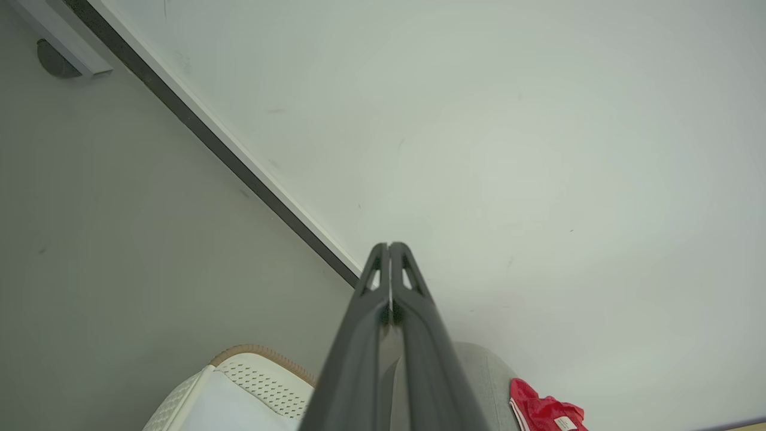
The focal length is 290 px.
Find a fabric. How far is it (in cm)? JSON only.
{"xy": [543, 415], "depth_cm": 52.7}
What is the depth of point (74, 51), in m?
0.421
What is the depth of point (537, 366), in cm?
102.3
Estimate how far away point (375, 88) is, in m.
0.560
